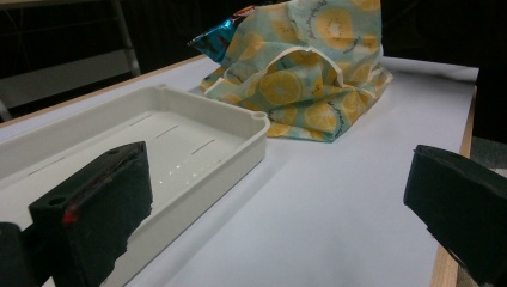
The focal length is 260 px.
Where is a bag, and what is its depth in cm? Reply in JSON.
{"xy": [311, 90], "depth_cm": 29.6}
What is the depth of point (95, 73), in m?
1.641
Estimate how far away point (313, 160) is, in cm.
26.7
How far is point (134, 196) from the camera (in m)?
0.076
